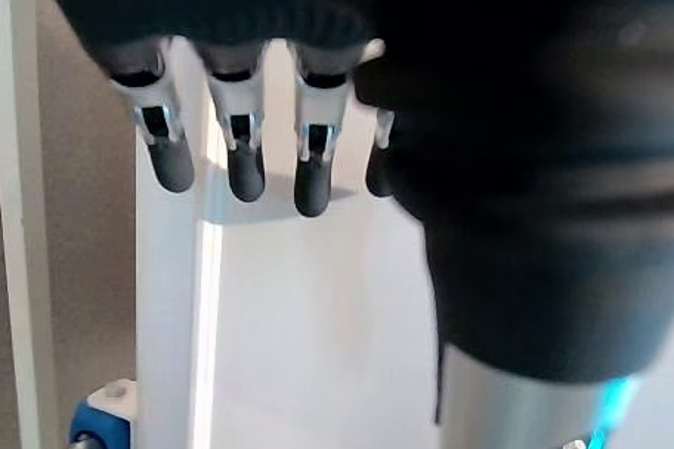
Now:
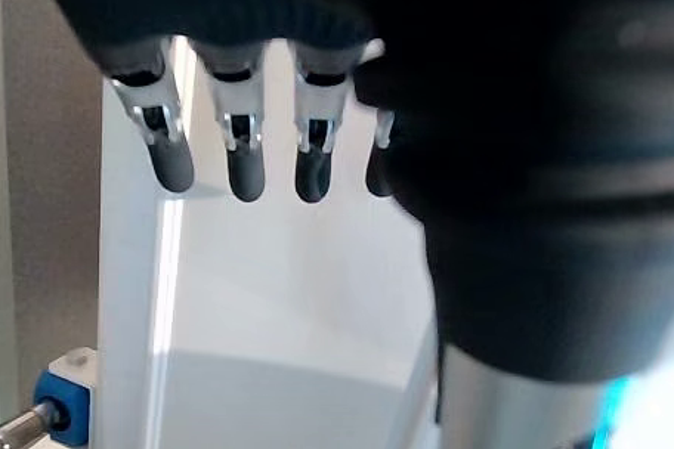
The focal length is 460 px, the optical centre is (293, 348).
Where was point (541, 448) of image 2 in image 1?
on the gripper
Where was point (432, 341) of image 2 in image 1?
hidden
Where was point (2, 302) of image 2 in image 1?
[42, 341]
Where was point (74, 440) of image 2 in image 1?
out of view
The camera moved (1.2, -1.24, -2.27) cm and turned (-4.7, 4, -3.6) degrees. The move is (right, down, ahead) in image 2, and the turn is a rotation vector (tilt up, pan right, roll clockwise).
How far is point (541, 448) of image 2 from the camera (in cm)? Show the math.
In image 1: it moves with the camera, so can't triangulate
Depth by eye ~ 6.6 cm
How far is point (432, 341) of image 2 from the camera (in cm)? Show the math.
In image 1: hidden, so can't triangulate
Depth by eye ~ 19.4 cm
